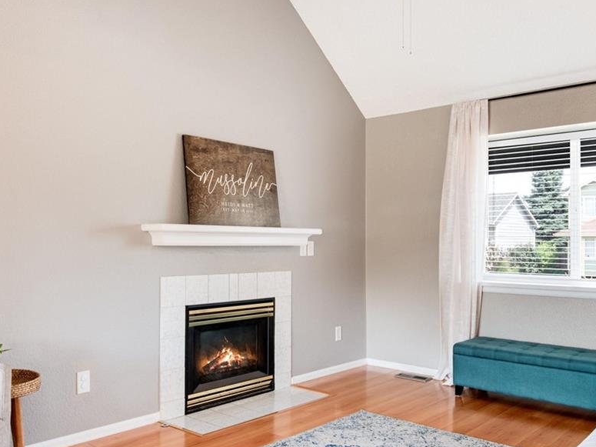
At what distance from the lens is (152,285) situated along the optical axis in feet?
11.9

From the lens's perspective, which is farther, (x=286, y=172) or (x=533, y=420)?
(x=286, y=172)

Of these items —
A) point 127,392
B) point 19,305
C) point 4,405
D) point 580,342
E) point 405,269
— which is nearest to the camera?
point 4,405

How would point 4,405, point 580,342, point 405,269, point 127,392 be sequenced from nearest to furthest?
point 4,405, point 127,392, point 580,342, point 405,269

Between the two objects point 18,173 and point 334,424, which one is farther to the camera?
point 334,424

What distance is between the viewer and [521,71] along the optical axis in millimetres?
4542

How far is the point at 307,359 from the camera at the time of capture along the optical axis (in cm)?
482

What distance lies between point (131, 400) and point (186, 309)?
26.9 inches

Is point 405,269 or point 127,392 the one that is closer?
point 127,392

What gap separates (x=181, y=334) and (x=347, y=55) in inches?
108

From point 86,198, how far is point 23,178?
0.39 metres

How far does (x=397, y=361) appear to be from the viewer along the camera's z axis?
5323 mm

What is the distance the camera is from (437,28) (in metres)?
4.42

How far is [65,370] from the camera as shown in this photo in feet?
10.2

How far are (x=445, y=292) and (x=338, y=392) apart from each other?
4.10 ft

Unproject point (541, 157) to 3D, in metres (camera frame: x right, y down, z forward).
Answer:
(1.90, -0.52, 4.79)

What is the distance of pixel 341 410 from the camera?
13.1 feet

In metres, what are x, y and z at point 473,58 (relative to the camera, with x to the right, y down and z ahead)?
(1.31, -1.25, 4.57)

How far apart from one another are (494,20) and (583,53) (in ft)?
2.12

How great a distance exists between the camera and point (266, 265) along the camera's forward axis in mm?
4447

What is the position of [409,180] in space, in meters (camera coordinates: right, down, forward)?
(0.97, -0.38, 5.30)

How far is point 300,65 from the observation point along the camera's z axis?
15.8ft

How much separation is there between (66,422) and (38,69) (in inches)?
77.3
